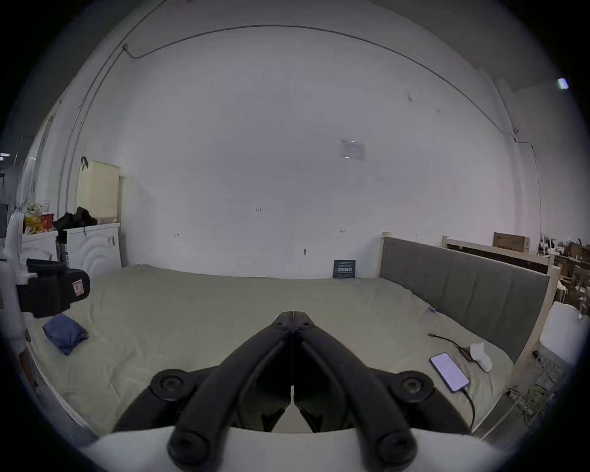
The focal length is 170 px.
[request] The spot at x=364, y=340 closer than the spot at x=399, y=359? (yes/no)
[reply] No
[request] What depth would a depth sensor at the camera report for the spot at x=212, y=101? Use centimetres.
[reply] In camera coordinates, the spot at x=212, y=101 has a depth of 105.7 centimetres.
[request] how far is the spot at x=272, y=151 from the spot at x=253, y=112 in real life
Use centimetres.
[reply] The 3D distance between the spot at x=253, y=112 and the spot at x=272, y=151 comes to 38.8 centimetres.
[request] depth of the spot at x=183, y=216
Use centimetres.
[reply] Relative to the camera, the spot at x=183, y=216 sits at a depth of 113.7 centimetres.
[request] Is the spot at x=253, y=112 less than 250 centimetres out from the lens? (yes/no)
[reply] Yes
